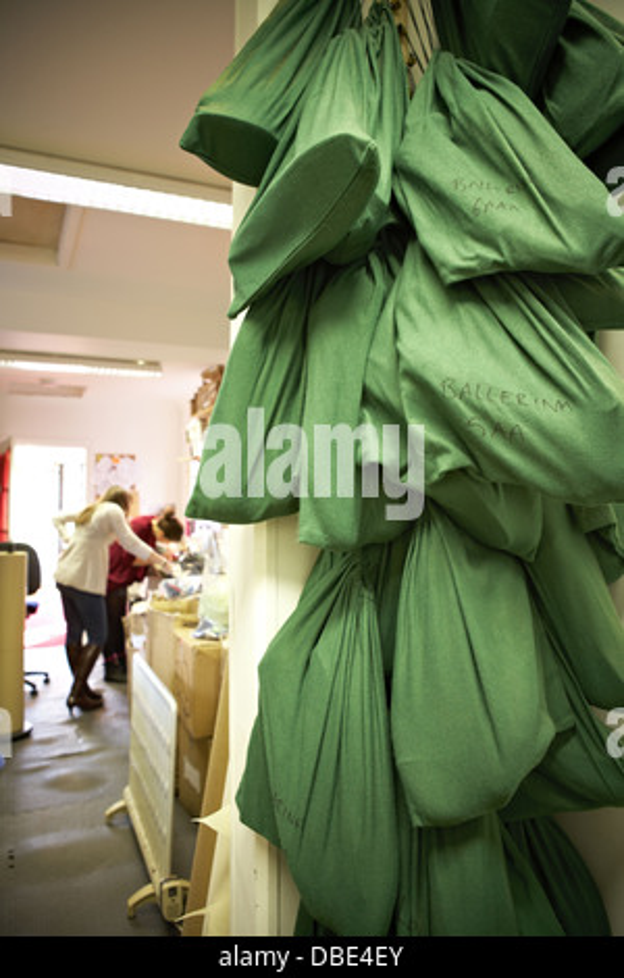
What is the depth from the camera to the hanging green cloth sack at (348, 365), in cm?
64.4
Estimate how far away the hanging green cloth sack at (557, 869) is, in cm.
81.2
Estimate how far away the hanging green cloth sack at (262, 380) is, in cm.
68.8
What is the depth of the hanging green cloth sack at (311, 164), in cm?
60.2
